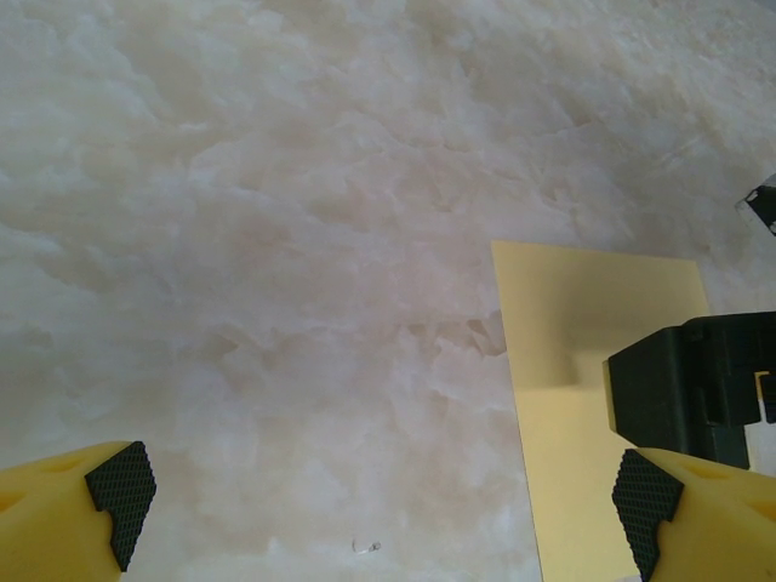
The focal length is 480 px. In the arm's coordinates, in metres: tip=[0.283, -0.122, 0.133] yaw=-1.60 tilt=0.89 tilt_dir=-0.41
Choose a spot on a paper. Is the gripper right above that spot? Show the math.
Paper: pixel (575, 306)
Spot straight below the gripper: (259, 468)
Offset right in the image ≈ 0.184 m
Offset up in the image ≈ 0.097 m
Image right, in the arm's axes = (cos(yaw), sin(yaw)) = (cos(-1.60), sin(-1.60)) = (-0.029, -1.000)
Image up, in the arm's axes = (-sin(yaw), cos(yaw)) = (1.000, -0.029)
Move = offset right × image right + offset up × image up = 0.184 × (-0.029, -1.000) + 0.097 × (1.000, -0.029) = (0.092, -0.187) m
New position = tip + move = (0.283, -0.122) + (0.092, -0.187) = (0.375, -0.309) m
Length of the move = √(0.092² + (-0.187)²) = 0.208 m
Lined up (within 0.02 m)? 0.208 ≥ 0.02, so no
